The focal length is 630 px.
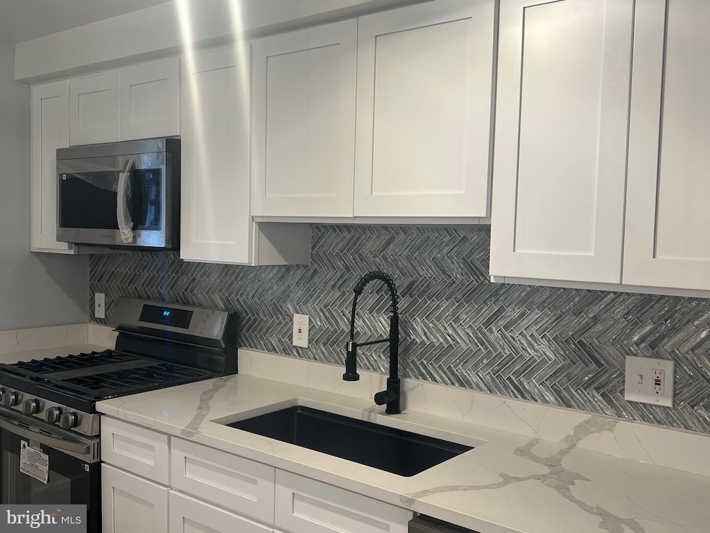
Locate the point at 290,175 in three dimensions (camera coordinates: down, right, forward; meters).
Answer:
(-0.31, -0.22, 2.16)

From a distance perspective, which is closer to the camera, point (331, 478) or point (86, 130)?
point (331, 478)

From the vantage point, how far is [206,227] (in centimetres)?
243

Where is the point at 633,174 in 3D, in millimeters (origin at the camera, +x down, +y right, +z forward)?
(-215, 650, 1470)

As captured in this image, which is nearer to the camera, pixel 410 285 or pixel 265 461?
pixel 265 461

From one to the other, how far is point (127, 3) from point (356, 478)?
2.02 meters

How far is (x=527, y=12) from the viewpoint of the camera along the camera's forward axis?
1619 millimetres

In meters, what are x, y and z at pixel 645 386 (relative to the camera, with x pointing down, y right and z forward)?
(0.33, 0.81, 1.75)

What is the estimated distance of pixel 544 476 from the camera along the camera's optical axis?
63.2 inches

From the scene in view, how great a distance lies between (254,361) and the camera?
2.70m

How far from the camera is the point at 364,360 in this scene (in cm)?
235

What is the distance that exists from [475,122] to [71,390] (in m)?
1.78

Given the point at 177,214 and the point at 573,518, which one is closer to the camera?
the point at 573,518

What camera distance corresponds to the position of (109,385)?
244 cm

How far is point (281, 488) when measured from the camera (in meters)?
1.74

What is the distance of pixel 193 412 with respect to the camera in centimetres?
213

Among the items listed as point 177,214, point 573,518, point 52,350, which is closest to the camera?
point 573,518

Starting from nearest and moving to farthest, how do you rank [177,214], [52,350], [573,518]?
1. [573,518]
2. [177,214]
3. [52,350]

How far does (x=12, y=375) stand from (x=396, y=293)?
1.64 meters

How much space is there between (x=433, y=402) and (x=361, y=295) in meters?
0.49

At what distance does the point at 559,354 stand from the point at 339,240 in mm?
940

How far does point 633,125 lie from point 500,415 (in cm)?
97

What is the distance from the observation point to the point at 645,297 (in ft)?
5.76
